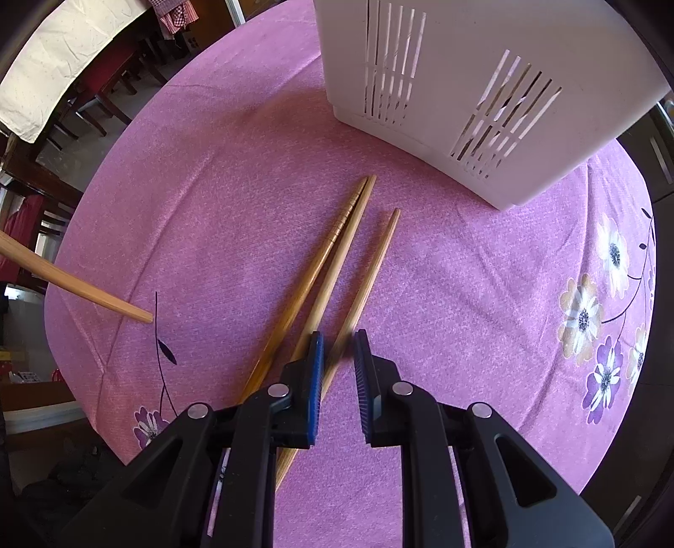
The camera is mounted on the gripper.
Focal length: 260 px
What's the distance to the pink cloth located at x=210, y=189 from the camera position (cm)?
14.7 cm.
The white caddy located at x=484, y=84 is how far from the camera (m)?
0.065 m.
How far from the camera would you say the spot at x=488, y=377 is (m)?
0.120 m.
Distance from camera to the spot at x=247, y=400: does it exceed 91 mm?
No.
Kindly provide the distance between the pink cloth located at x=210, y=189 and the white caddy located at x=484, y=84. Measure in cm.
16.0 cm.
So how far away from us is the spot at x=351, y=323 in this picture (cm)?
12.7 cm.
